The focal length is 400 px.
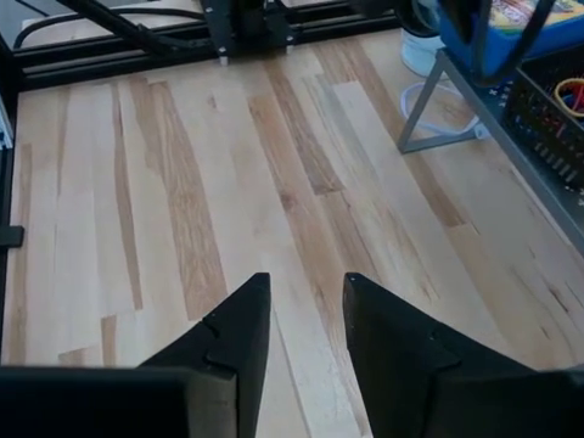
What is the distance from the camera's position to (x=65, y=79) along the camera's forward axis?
22.47 inches

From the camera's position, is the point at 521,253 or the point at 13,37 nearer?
the point at 521,253

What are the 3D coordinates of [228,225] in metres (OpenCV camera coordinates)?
(-0.077, 0.008, 0.465)

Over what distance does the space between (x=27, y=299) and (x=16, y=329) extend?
0.031 m

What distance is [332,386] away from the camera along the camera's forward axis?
0.380m

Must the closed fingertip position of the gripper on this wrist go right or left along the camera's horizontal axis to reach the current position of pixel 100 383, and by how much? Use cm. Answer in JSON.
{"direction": "left", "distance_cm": 2.1}

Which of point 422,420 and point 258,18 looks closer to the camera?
point 422,420

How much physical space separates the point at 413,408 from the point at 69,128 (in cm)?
59.1

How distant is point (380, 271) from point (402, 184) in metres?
0.128

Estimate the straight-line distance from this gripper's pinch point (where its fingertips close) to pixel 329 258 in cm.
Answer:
34.4

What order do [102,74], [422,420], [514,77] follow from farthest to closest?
1. [102,74]
2. [514,77]
3. [422,420]

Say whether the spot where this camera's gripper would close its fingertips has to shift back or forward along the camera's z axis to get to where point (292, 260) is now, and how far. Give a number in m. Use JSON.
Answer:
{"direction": "forward", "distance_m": 0.337}

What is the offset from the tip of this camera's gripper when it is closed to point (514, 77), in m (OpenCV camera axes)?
(0.176, -0.135, 0.221)

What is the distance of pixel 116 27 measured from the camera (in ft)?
1.750

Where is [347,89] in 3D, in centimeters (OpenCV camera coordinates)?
(8.2, -19.4, 59.8)

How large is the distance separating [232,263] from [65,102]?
363 millimetres

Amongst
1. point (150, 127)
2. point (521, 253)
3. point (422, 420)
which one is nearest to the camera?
point (422, 420)

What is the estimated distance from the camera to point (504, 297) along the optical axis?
439mm

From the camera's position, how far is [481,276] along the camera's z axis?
45.0cm

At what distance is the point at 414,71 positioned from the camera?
626 mm

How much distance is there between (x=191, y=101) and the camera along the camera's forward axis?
1.864 ft

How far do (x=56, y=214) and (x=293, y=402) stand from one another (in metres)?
0.348

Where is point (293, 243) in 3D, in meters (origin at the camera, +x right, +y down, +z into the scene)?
(0.001, 0.029, 0.458)

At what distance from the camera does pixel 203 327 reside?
70 millimetres

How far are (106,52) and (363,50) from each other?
40.8cm

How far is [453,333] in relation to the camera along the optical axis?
0.070 metres
